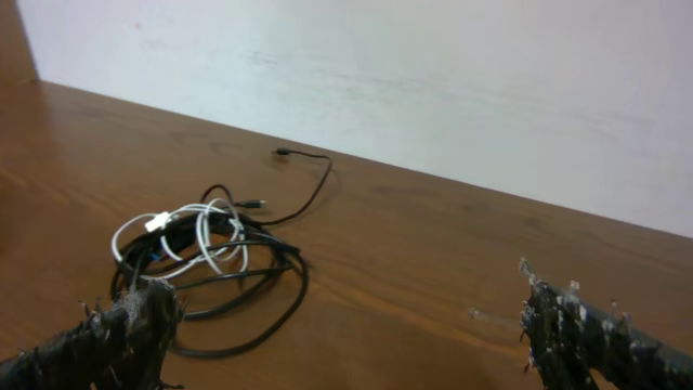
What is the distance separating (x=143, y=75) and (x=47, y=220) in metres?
0.465

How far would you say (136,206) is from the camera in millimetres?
442

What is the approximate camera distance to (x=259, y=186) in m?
0.518

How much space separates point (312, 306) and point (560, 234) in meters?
0.366

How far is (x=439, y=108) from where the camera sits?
0.570 m

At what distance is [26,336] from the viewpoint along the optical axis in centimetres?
27.4

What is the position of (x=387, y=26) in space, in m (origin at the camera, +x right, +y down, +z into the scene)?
(0.068, -0.259, 0.544)

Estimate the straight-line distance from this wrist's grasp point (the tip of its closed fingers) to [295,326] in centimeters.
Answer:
23.1

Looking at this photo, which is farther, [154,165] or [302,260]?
[154,165]

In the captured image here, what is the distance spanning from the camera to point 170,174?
521 millimetres

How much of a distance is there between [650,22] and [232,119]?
0.678 m

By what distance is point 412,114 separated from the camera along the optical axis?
59.0 cm

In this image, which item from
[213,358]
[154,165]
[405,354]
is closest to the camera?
[213,358]

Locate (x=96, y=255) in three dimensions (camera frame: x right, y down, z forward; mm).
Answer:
(-254, 64, 359)

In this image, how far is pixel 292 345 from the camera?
29.0 cm

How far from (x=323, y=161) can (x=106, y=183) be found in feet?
1.061

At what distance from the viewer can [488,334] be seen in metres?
0.321

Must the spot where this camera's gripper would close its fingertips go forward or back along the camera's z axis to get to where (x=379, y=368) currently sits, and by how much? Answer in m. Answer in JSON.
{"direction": "forward", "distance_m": 0.185}

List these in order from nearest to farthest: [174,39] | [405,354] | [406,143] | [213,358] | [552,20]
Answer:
[213,358] < [405,354] < [552,20] < [406,143] < [174,39]

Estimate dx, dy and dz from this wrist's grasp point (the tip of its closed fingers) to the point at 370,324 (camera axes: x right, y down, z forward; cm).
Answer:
(2.5, 8.4, 22.3)

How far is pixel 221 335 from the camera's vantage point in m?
0.292

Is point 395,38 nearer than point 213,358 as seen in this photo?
No

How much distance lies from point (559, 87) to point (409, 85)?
21.5 centimetres

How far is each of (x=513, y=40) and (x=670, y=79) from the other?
0.200 m

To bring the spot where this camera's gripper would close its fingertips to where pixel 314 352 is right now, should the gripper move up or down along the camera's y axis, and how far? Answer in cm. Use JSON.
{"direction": "down", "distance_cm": 9.5}

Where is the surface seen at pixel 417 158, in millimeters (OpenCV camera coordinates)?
(131, -61, 619)
